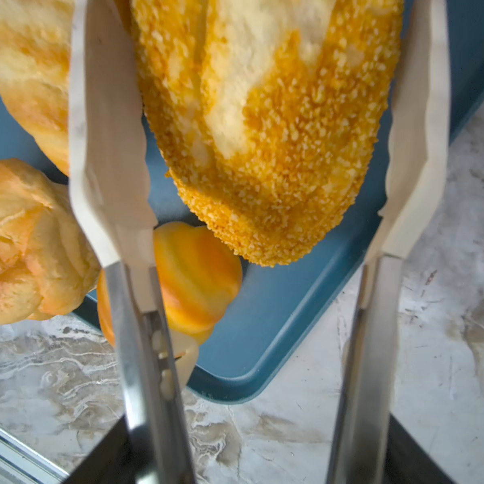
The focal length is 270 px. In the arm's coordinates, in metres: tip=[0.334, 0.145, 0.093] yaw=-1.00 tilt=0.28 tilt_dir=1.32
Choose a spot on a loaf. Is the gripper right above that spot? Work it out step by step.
Loaf: pixel (273, 146)
Going straight down, the gripper lands at: (282, 296)
Offset right in the picture ≈ 0.003 m
Offset up in the picture ≈ 0.077 m
Picture right, in the arm's axes = (cos(yaw), sin(yaw)) = (cos(-1.00), sin(-1.00)) = (0.540, -0.841)
Picture up, in the arm's axes = (-sin(yaw), cos(yaw)) = (0.841, 0.540)
Move = offset right * picture right + offset up * picture up = 0.003 * (0.540, -0.841) + 0.077 * (0.841, 0.540) = (0.066, 0.039) m
Target = tip + move = (0.334, 0.145) + (0.066, 0.039) = (0.400, 0.184) m
Length of the move = sqrt(0.066^2 + 0.039^2) = 0.077 m
Lined up (within 0.02 m)? 0.077 >= 0.02, so no
